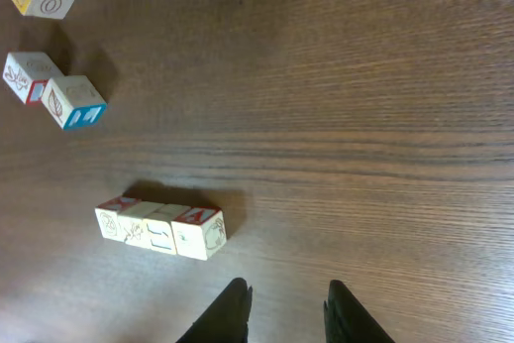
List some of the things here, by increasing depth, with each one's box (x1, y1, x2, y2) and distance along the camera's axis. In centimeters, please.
- white toy block: [171, 207, 227, 261]; 24.2 cm
- white toy block: [42, 75, 107, 130]; 25.5 cm
- white toy block: [137, 204, 191, 255]; 26.2 cm
- white toy block: [3, 53, 63, 104]; 26.5 cm
- white toy block: [118, 201, 164, 247]; 27.1 cm
- white toy block: [95, 196, 141, 241]; 28.3 cm

